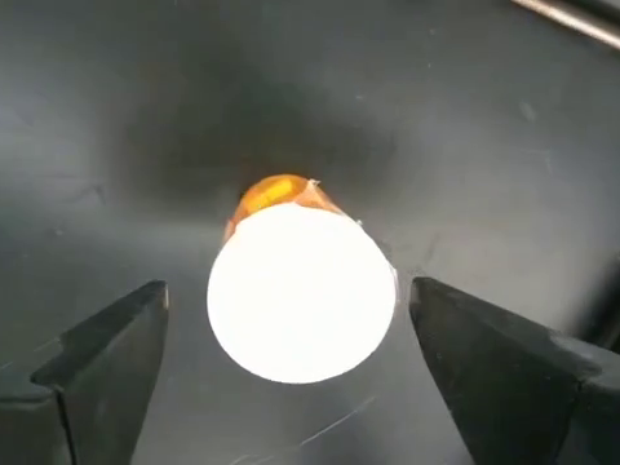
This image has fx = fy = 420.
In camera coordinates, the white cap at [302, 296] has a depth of 102 millimeters.
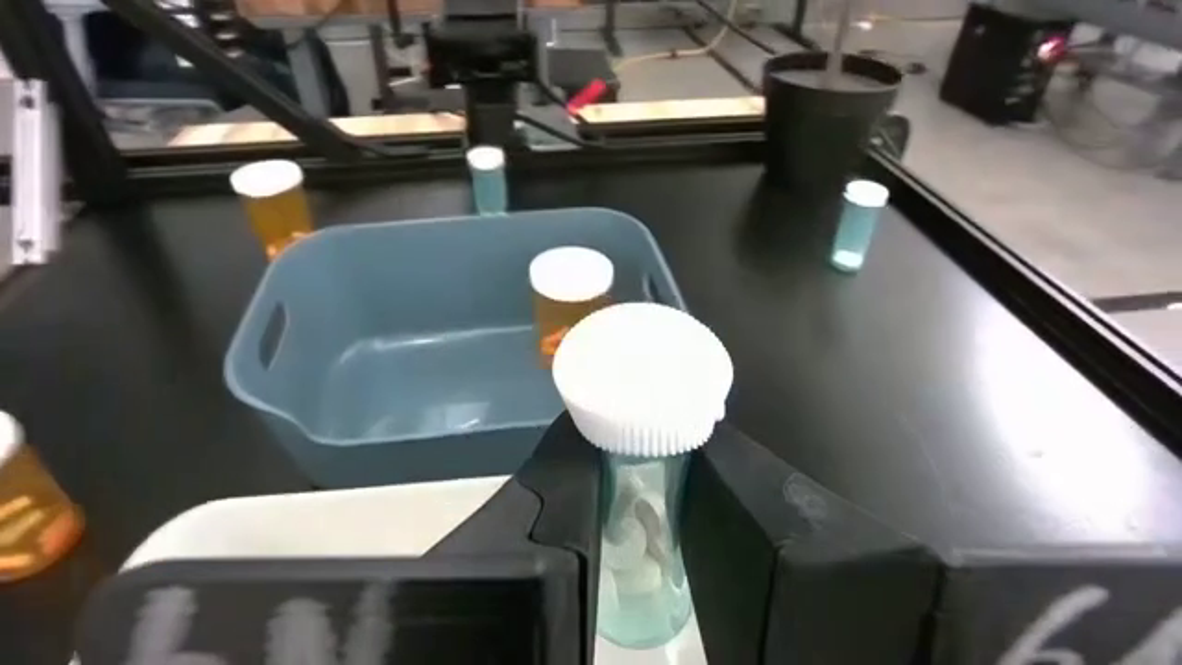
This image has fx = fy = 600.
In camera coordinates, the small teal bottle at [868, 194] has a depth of 415 millimeters.
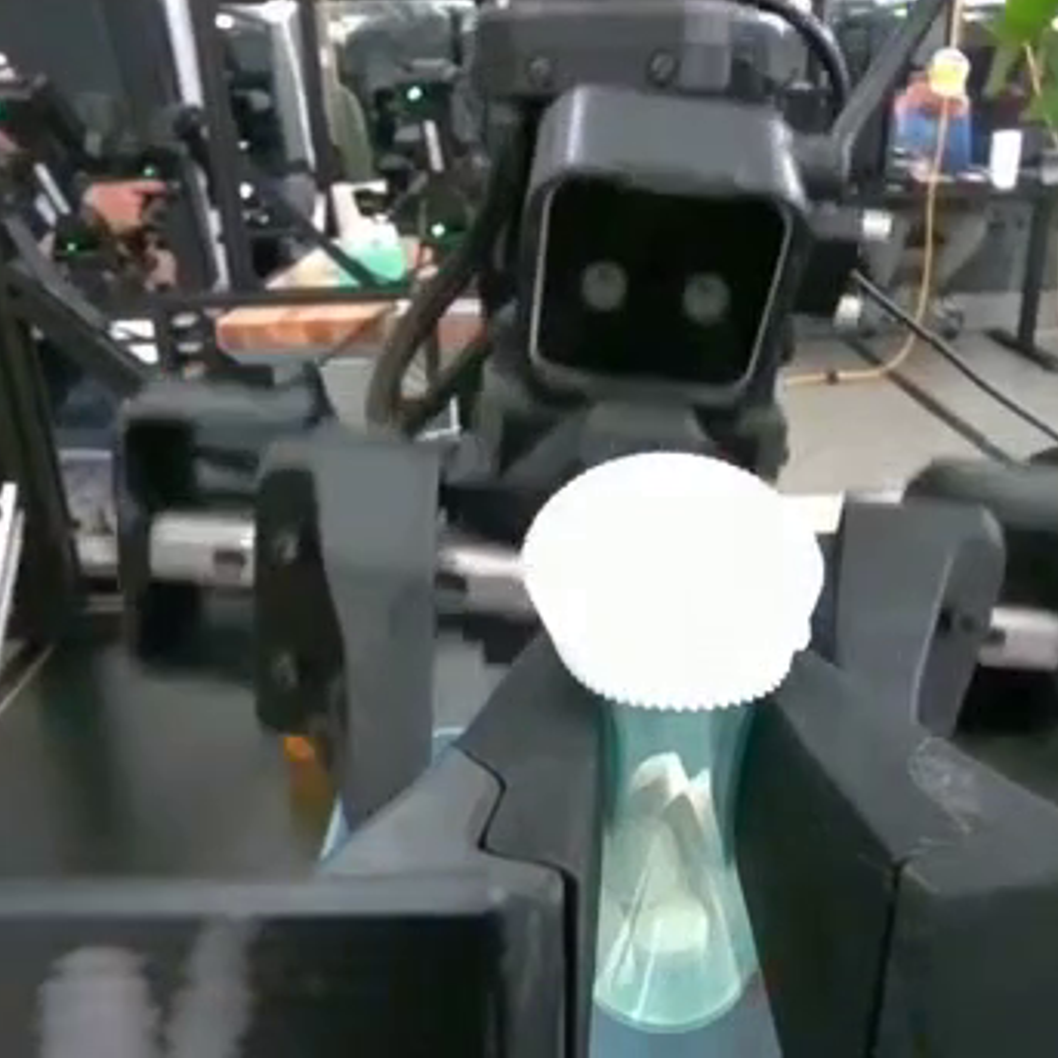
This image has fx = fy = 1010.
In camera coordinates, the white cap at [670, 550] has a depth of 83 millimeters.
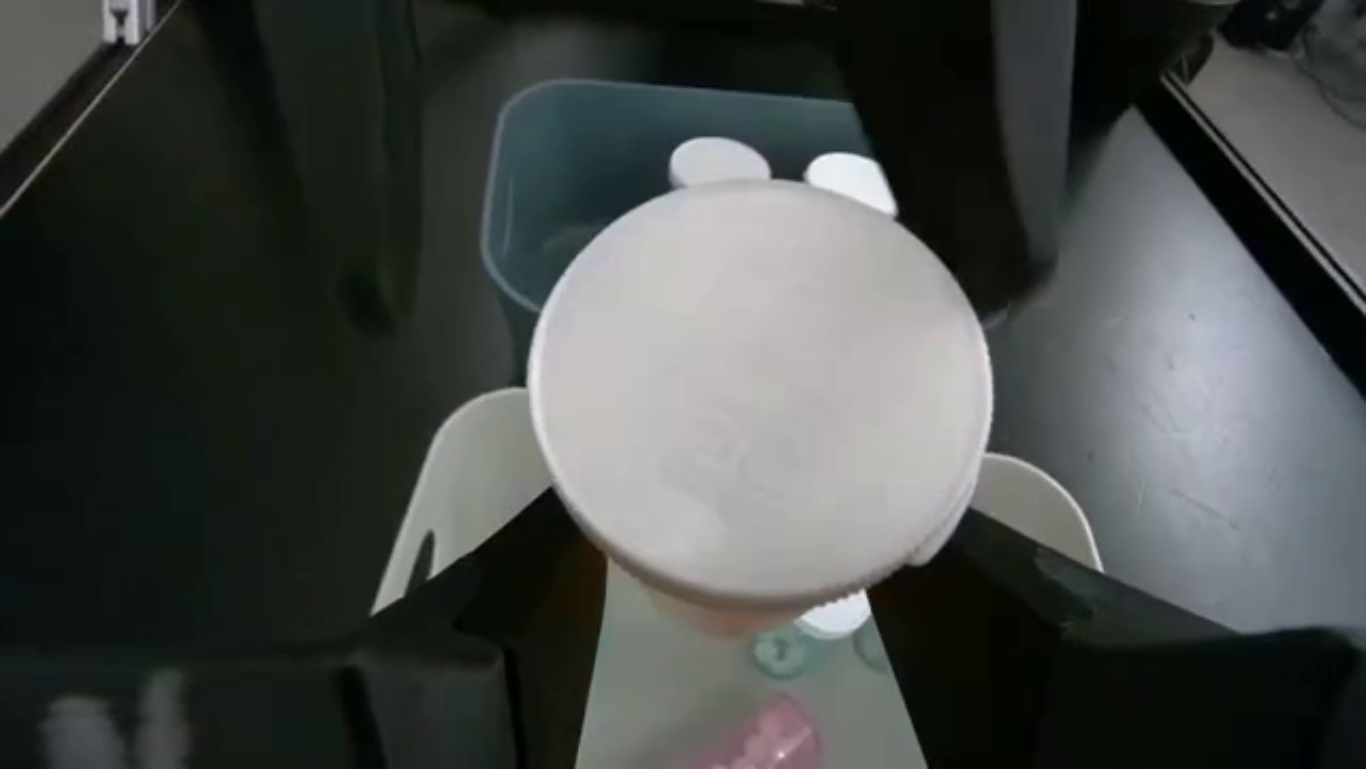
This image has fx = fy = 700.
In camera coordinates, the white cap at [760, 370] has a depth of 62 millimeters.
